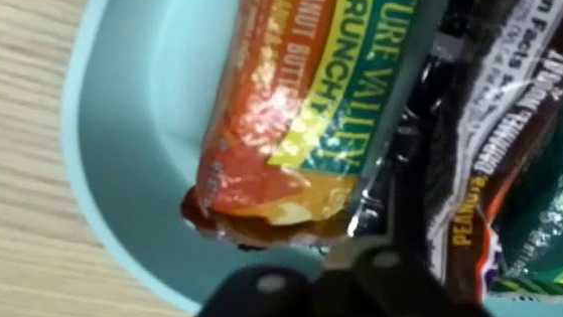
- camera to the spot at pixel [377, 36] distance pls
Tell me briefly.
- That's 0.168 m.
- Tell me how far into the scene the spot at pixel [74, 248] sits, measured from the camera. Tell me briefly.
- The spot at pixel [74, 248] sits about 0.231 m away.
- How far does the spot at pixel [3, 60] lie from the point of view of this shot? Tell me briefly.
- About 0.203 m from the camera.
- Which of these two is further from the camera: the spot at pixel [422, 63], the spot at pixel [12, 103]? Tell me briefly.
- The spot at pixel [12, 103] is further.
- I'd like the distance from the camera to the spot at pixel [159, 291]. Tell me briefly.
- About 0.201 m.
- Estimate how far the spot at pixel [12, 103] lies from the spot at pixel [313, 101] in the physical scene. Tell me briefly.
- Straight line: 0.084 m.
